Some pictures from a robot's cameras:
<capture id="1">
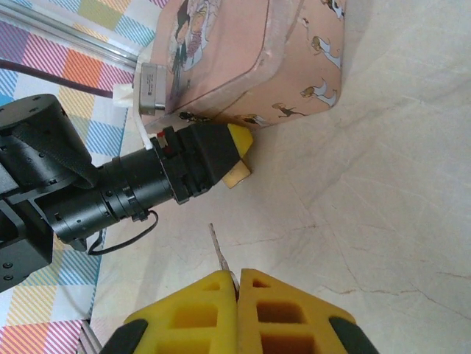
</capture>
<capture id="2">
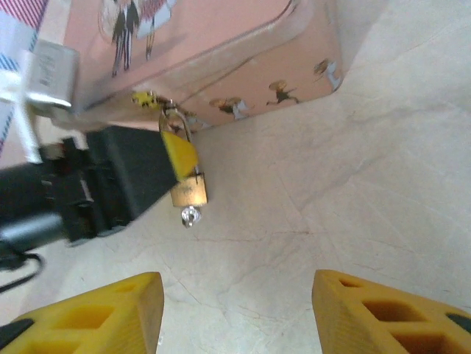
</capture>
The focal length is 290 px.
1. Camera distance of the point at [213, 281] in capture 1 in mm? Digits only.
82
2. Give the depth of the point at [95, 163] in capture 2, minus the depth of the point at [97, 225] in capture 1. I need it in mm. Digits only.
-82
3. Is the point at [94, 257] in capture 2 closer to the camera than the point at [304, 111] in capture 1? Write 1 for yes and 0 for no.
0
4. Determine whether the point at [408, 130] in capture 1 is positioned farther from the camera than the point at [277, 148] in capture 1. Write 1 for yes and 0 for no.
0
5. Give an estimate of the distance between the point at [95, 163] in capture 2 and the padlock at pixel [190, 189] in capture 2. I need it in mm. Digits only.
86
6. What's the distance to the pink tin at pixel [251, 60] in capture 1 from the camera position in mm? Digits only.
190
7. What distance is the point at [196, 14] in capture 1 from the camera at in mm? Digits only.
278
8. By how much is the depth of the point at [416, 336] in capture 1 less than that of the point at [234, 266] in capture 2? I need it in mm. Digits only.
59
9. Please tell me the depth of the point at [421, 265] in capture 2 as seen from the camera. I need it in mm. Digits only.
158
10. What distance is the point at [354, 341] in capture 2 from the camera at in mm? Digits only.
63
